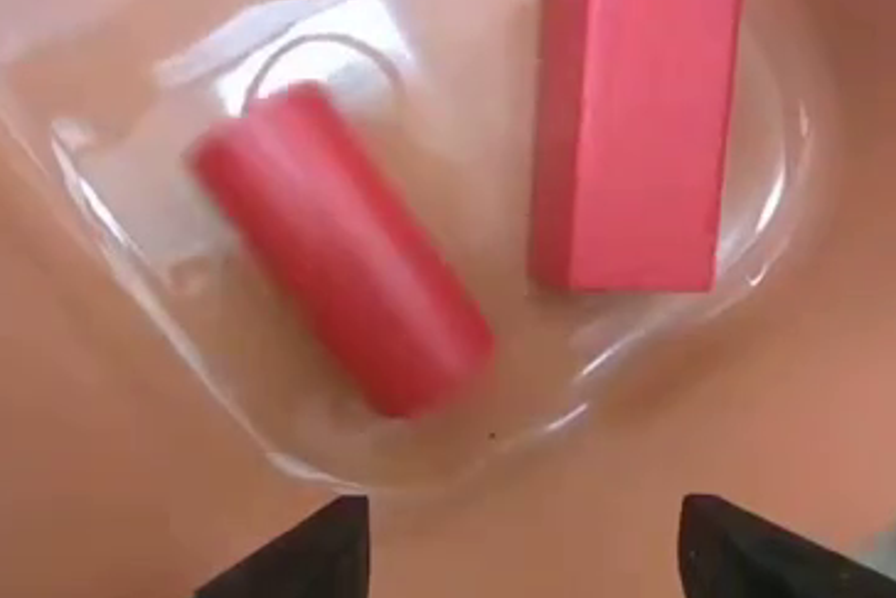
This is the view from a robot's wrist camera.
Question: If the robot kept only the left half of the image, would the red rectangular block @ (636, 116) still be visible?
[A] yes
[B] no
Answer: B

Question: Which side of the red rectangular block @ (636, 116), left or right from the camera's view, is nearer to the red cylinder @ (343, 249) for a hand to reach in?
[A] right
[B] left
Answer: B

